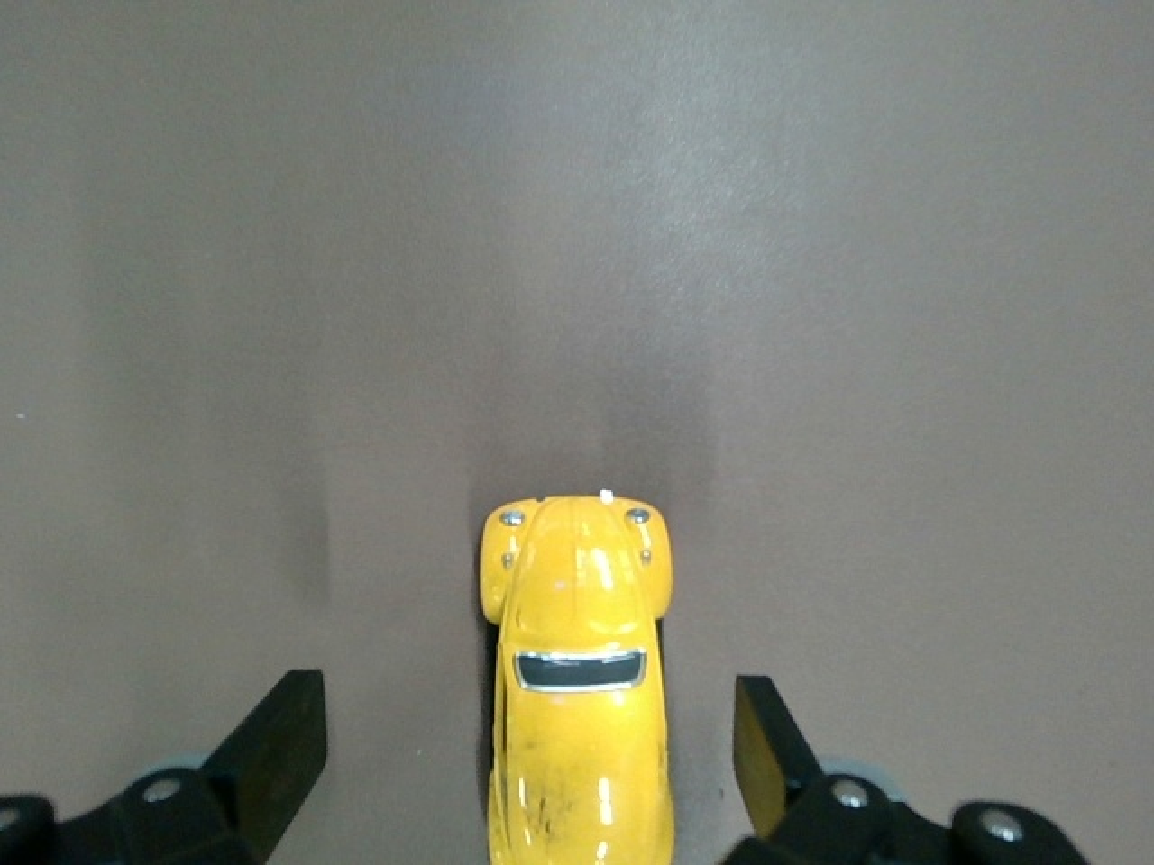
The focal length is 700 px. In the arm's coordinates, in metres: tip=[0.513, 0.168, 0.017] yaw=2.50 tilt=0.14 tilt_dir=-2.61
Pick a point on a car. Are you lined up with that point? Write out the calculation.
Car: pixel (577, 703)
Going straight down, the gripper lands at: (535, 689)
Error right in the picture ≈ 0.010 m
Error up in the picture ≈ 0.002 m
Picture right, in the arm's axes = (cos(yaw), sin(yaw)) = (cos(2.50), sin(2.50)) = (-0.801, 0.598)
Picture up, in the arm's axes = (-sin(yaw), cos(yaw)) = (-0.598, -0.801)
Move = error right * picture right + error up * picture up = 0.010 * (-0.801, 0.598) + 0.002 * (-0.598, -0.801) = (-0.009, 0.004) m
Target = tip + move = (0.513, 0.168) + (-0.009, 0.004) = (0.504, 0.172) m
Length of the move = sqrt((-0.009)^2 + 0.004^2) = 0.010 m
Lined up (within 0.02 m)? 0.010 < 0.02, so yes
